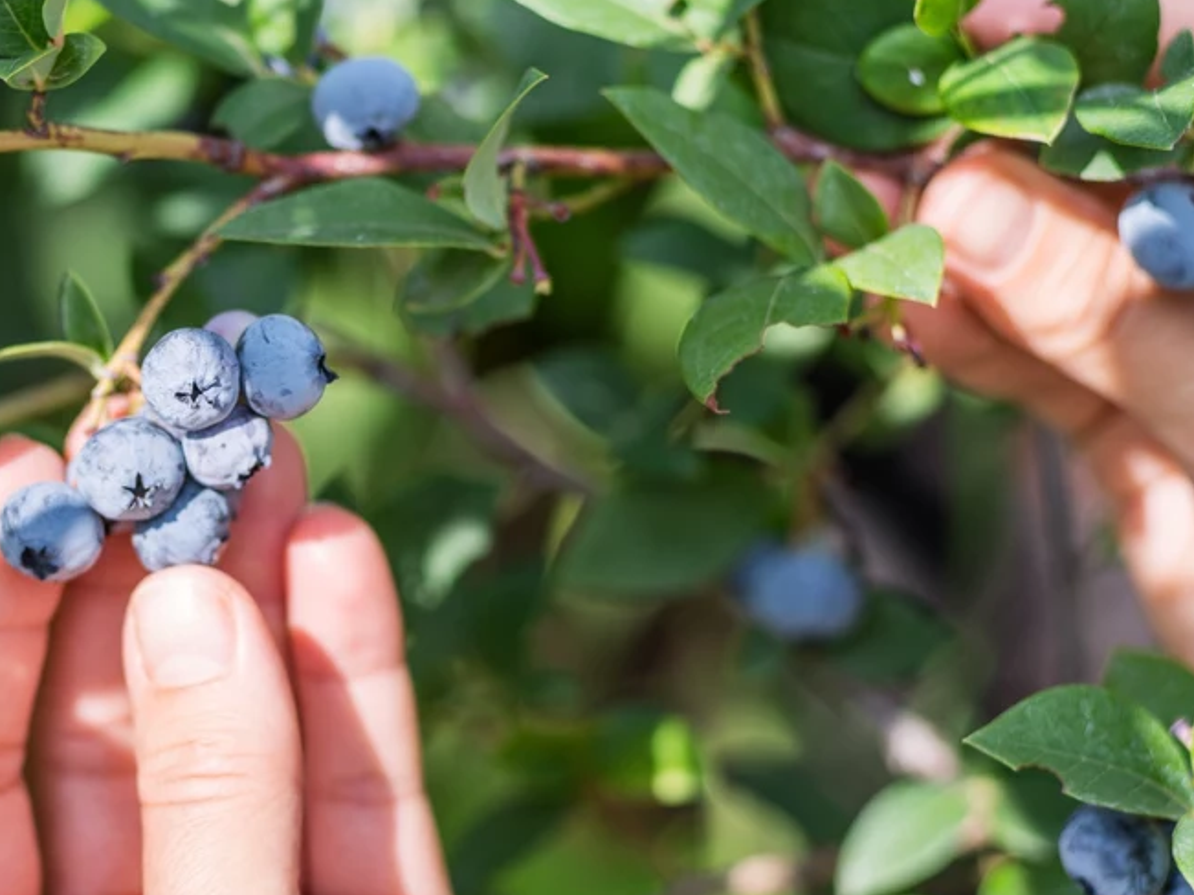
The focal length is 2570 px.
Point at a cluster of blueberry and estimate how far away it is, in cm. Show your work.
Location: (175, 450)
Edges: (28, 574), (309, 331)
Span in pixels = sqrt((309 - 28)^2 + (574 - 331)^2) = 371 px
Physical span ≈ 4.3 cm
Depth = focal length * physical span / span in pixels = 2570 * 4.3 / 371 = 29.8 cm
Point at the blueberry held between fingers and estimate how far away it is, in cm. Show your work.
Location: (129, 470)
Edges: (68, 481), (184, 461)
Span in pixels = sqrt((184 - 68)^2 + (481 - 461)^2) = 118 px
Physical span ≈ 1.3 cm
Depth = focal length * physical span / span in pixels = 2570 * 1.3 / 118 = 28.3 cm
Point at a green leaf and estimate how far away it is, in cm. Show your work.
Location: (356, 219)
Edges: (226, 224), (490, 241)
Span in pixels = sqrt((490 - 226)^2 + (241 - 224)^2) = 265 px
Physical span ≈ 3.1 cm
Depth = focal length * physical span / span in pixels = 2570 * 3.1 / 265 = 30.1 cm
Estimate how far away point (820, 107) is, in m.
0.328
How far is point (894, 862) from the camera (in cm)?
36.2
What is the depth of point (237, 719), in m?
0.302
